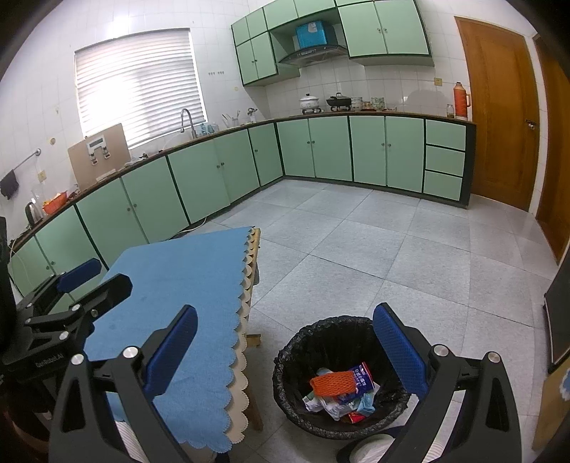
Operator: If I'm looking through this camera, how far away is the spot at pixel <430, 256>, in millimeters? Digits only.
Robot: 1117
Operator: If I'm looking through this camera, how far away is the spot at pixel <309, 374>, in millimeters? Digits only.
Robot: 565
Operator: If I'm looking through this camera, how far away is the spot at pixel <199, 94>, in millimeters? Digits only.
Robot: 2004
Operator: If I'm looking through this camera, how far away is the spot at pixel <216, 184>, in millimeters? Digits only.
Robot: 1971
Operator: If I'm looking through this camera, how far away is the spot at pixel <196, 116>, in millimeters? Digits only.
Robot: 2091
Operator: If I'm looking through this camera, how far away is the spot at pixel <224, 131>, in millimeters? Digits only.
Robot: 1886
